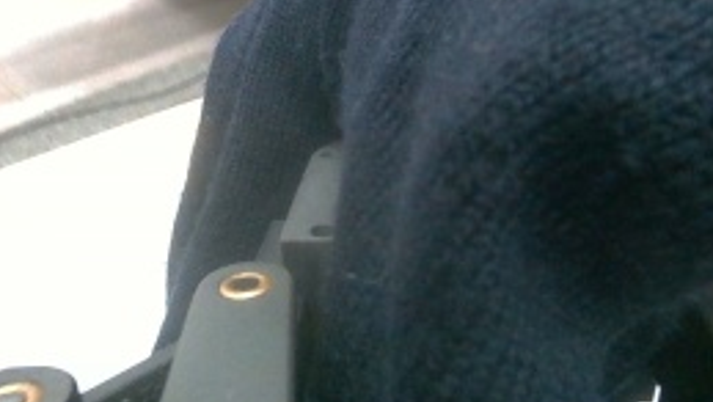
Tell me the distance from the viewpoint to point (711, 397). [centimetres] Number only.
6.1
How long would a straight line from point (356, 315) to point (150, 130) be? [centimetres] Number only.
44.2
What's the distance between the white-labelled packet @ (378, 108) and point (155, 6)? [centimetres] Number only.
Not found.
